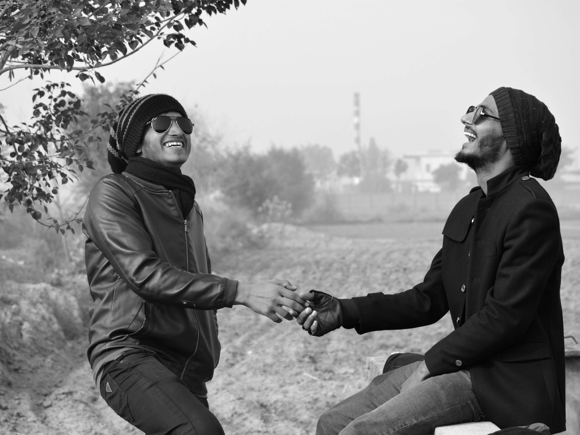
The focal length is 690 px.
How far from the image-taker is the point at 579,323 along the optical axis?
7.70m

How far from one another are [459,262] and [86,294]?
6.89 m

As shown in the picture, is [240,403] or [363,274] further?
[363,274]

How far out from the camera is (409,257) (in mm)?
13868

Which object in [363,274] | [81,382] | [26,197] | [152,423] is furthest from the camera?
[363,274]

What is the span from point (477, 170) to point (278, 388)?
368cm

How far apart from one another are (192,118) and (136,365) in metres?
15.6

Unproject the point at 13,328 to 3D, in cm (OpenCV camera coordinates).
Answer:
(-269, 108, 669)

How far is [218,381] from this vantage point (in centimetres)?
623

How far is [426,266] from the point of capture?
492 inches

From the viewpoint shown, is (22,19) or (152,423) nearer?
(152,423)

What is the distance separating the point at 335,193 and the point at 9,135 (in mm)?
54399

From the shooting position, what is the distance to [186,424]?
98.0 inches

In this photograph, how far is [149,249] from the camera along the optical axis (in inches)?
109

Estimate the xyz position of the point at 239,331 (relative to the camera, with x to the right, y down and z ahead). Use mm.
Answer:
(-611, 1391, 8373)

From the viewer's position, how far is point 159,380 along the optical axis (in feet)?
8.58

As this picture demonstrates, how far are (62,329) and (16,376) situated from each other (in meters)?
1.57

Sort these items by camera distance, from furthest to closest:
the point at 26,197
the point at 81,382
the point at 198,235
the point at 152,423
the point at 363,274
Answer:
the point at 363,274 > the point at 81,382 > the point at 26,197 > the point at 198,235 > the point at 152,423

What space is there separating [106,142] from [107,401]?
7457 mm

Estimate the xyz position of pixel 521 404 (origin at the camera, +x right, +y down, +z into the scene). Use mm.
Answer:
(885, 717, 2617)

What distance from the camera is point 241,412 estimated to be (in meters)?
5.39

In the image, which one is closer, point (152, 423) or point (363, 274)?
point (152, 423)

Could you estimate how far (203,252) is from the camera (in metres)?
3.28
